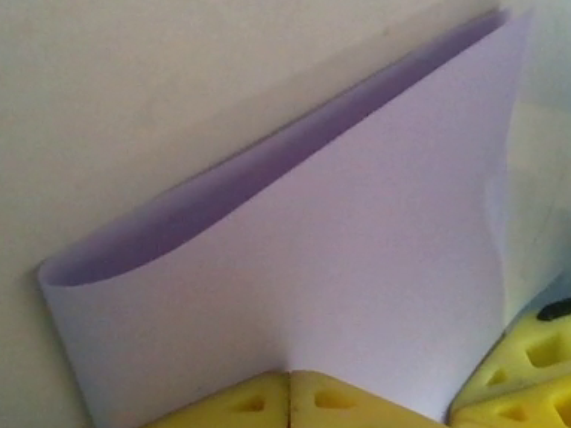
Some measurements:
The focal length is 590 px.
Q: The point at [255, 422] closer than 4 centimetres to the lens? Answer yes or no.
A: no
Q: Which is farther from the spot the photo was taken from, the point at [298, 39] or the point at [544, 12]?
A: point at [544, 12]
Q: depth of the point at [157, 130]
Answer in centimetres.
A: 6.6
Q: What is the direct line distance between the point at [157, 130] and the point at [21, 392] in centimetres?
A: 3.2
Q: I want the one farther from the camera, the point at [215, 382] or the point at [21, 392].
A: point at [215, 382]
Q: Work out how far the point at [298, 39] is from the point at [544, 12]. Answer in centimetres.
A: 7.5
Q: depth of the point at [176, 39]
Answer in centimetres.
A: 6.5
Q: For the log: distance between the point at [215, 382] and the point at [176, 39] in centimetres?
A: 4.7
